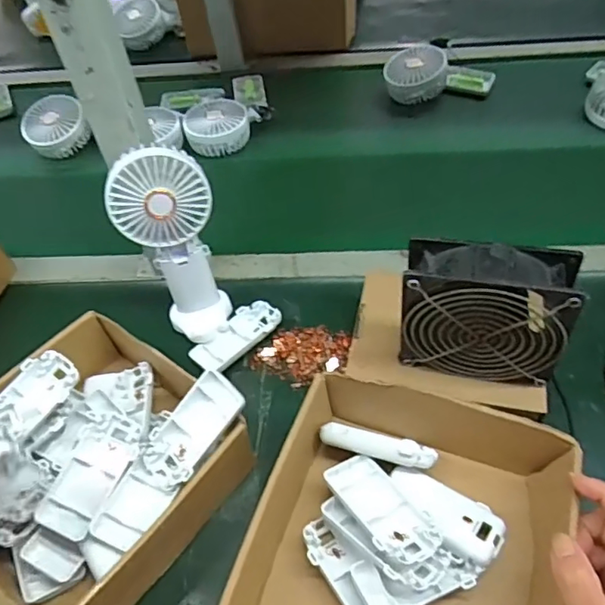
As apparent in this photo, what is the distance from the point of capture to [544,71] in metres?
0.824

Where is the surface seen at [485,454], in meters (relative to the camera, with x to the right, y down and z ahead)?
(0.154, 0.128, 0.467)

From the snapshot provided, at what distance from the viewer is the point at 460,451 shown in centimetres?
47.7

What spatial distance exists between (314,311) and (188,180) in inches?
7.55

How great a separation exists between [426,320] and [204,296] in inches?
9.52

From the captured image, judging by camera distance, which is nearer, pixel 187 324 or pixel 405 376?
pixel 405 376

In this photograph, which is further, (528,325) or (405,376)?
(405,376)

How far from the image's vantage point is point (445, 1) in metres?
1.010

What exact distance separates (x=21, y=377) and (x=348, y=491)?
28.8 cm

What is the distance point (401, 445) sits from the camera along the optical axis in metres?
0.475

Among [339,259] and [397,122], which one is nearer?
[339,259]

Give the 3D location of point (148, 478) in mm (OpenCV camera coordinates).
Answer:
(-123, 140, 441)

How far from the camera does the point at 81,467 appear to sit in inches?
17.46

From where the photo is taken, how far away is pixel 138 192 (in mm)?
469

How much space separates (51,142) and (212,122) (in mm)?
228

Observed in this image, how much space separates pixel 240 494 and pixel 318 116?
21.73 inches

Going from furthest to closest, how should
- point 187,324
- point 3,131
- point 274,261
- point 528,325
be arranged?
point 3,131 → point 274,261 → point 187,324 → point 528,325

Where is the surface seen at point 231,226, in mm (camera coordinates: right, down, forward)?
(-104, -112, 814)

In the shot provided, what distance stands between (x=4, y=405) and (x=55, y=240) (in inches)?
24.13

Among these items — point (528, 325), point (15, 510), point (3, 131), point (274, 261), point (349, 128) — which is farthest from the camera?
point (3, 131)

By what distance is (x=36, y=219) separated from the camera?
3.217 feet

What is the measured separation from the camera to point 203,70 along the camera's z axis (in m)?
0.915

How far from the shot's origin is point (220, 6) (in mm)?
830
